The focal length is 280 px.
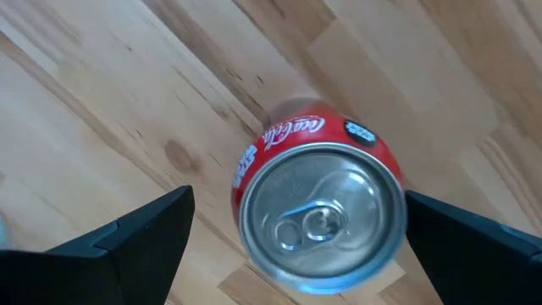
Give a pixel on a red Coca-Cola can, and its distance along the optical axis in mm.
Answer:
(318,203), 88 mm

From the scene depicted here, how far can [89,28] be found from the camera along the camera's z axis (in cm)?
19.6

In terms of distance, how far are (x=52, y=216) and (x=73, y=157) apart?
6.1 centimetres

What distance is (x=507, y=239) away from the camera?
0.224 feet

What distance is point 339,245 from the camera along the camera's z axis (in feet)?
0.305

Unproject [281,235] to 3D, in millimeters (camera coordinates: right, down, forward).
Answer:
(2, 27, 92)

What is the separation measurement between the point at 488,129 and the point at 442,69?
0.191 ft

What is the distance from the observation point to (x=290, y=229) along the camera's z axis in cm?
9.1

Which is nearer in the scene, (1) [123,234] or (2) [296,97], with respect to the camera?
(1) [123,234]

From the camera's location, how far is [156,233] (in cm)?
7.6

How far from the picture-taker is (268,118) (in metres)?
0.207

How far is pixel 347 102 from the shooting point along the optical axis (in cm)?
20.2

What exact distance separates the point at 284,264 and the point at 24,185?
0.833 feet

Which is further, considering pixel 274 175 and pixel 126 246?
pixel 274 175

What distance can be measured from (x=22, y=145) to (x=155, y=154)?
0.359 ft

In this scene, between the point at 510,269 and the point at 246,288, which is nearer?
the point at 510,269

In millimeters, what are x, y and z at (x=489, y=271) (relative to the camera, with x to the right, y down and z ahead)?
(54, 30, 69)

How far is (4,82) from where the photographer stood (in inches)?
8.20
